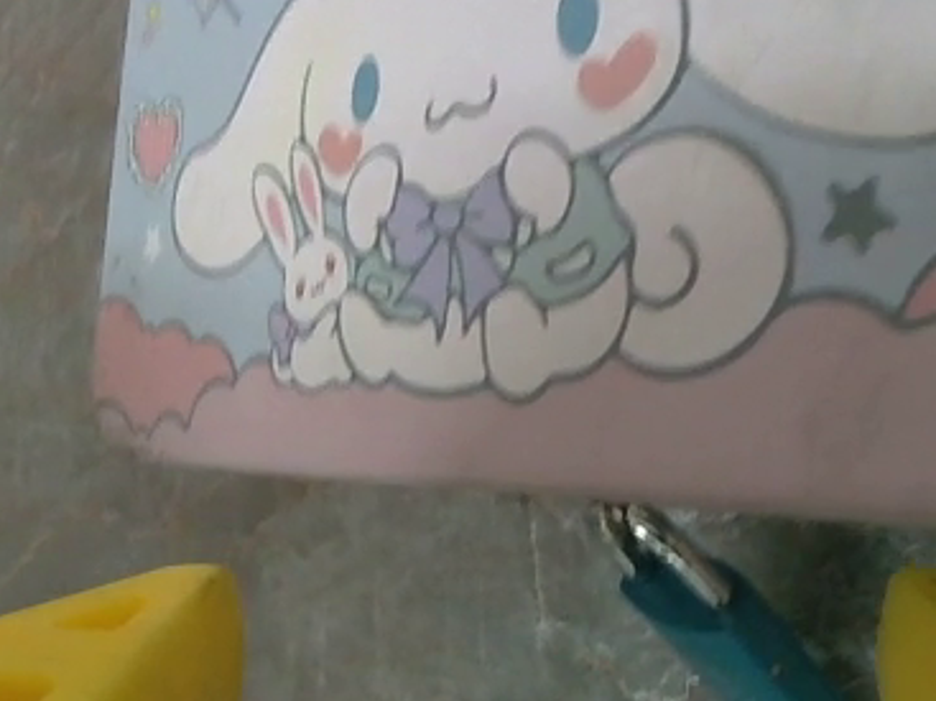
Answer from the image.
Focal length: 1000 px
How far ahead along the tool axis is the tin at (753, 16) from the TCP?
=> 1.5 centimetres
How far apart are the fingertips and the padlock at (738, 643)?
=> 4.3 centimetres
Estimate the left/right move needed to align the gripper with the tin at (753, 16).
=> 1.6 centimetres to the right
